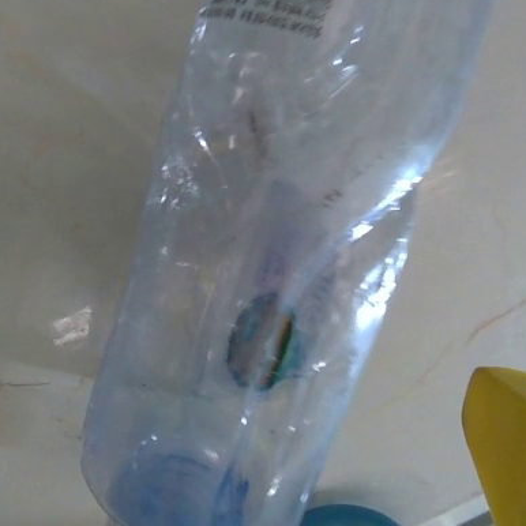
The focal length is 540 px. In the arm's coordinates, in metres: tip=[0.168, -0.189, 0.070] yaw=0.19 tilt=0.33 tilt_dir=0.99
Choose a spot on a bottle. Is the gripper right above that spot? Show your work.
Bottle: at (315, 104)
Spot straight below the gripper: (217, 376)
Gap right in the image ~ 0.018 m
Gap up in the image ~ 0.050 m
Image right, in the arm's axes = (cos(yaw), sin(yaw)) = (cos(0.19), sin(0.19)) = (0.982, 0.189)
Image up, in the arm's axes = (-sin(yaw), cos(yaw)) = (-0.189, 0.982)
Move = gap right * image right + gap up * image up = 0.018 * (0.982, 0.189) + 0.050 * (-0.189, 0.982) = (0.008, 0.053) m
Target = tip + move = (0.168, -0.189) + (0.008, 0.053) = (0.176, -0.136) m
Distance to move = sqrt(0.008**2 + 0.053**2) = 0.054 m
Lined up (within 0.02 m)? 0.054 >= 0.02, so no
